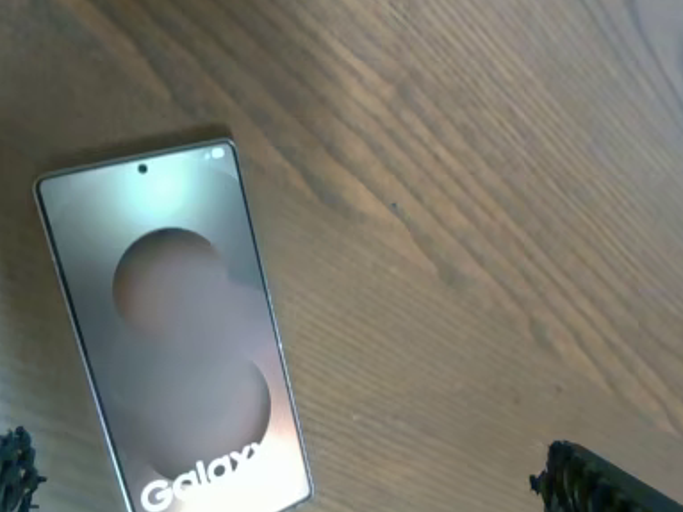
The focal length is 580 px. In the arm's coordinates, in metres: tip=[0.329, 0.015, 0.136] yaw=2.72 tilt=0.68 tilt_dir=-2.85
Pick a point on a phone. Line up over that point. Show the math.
Phone: pixel (147, 223)
Where the gripper would land: (104, 347)
Gap right in the image ≈ 0.016 m
Gap up in the image ≈ 0.045 m
Image right, in the arm's axes = (cos(yaw), sin(yaw)) = (cos(2.72), sin(2.72)) = (-0.912, 0.409)
Image up, in the arm's axes = (-sin(yaw), cos(yaw)) = (-0.409, -0.912)
Move = gap right · image right + gap up · image up = 0.016 · (-0.912, 0.409) + 0.045 · (-0.409, -0.912) = (-0.033, -0.034) m
Goal = tip + move = (0.329, 0.015) + (-0.033, -0.034) = (0.296, -0.019) m
Distance to move = √((-0.033)² + (-0.034)²) = 0.047 m
Already lined up (within 0.02 m)? 0.047 ≥ 0.02, so no
